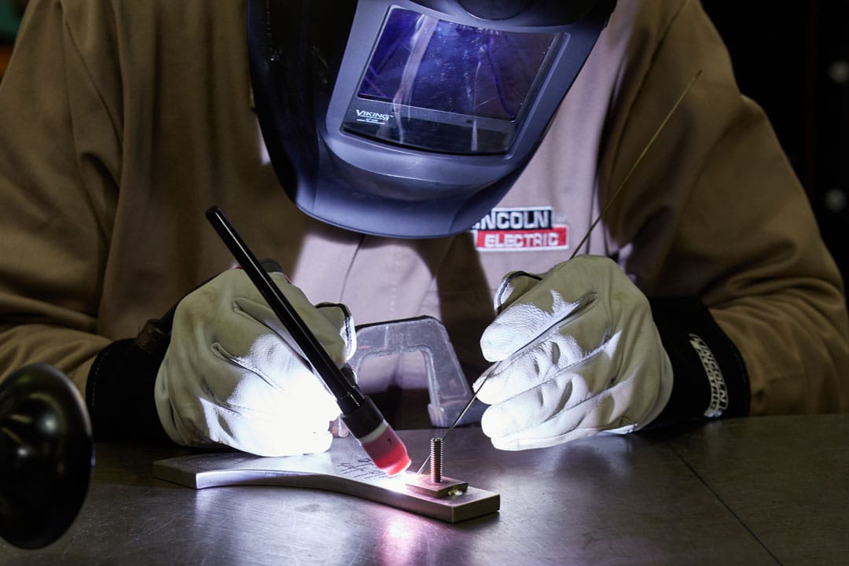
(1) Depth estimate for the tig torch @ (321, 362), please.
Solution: Its depth is about 73.4 centimeters.
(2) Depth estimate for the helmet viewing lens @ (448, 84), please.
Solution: Its depth is about 83.9 centimeters.
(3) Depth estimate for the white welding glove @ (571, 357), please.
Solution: Its depth is about 82.4 centimeters.
